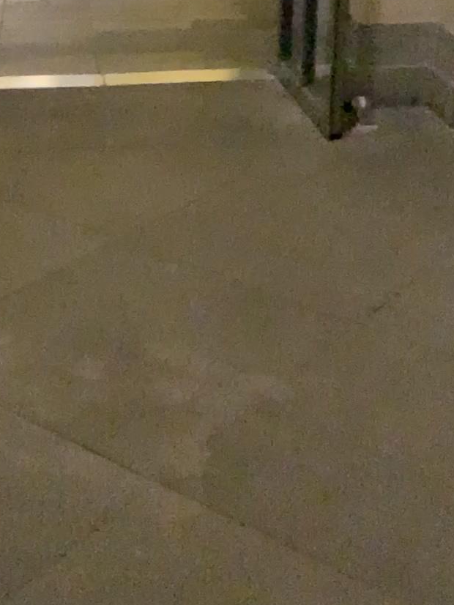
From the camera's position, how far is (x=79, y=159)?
4052mm

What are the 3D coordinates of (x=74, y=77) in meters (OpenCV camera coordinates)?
(-0.65, -0.95, 4.86)

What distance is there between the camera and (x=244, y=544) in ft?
7.63

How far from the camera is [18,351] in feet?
9.60

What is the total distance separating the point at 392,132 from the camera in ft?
14.2

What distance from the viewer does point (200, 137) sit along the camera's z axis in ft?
14.0

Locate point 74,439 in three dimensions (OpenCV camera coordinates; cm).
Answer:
(-34, 30, 261)

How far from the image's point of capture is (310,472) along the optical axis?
2527 millimetres

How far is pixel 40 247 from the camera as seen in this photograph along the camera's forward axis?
344 centimetres

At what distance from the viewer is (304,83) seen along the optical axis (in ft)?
15.7

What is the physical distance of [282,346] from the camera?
297 centimetres
